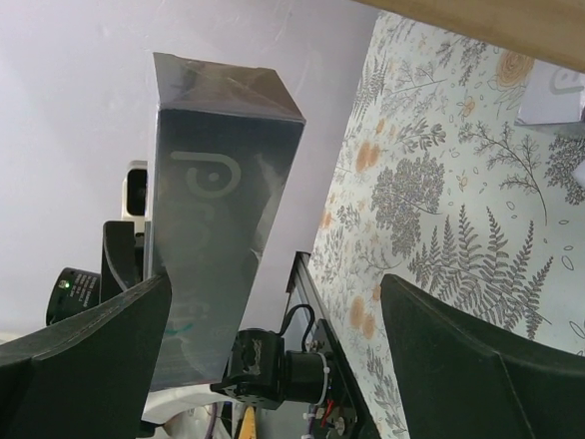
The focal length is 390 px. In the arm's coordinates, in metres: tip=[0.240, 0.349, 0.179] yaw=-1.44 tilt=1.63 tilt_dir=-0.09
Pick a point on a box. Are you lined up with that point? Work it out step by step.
Box: at (230, 120)
Where the gripper would land if lowered vertically: (274, 284)
Gap right in the image ≈ 0.060 m, ignoring height (the point only appears left of the landing spot because of the viewpoint)
Gap up in the image ≈ -0.003 m
Image right, in the arm's axes = (cos(yaw), sin(yaw)) = (cos(-1.44), sin(-1.44)) = (0.130, -0.991)
Image up, in the arm's axes = (-sin(yaw), cos(yaw)) = (0.991, 0.130)
Move = gap right * image right + gap up * image up = 0.060 * (0.130, -0.991) + (-0.003) * (0.991, 0.130) = (0.005, -0.060) m
Goal = tip + move = (0.240, 0.349) + (0.005, -0.060) = (0.245, 0.289) m
Distance to move = sqrt(0.005^2 + (-0.060)^2) = 0.060 m
Lined up (within 0.02 m)? 0.060 >= 0.02, so no
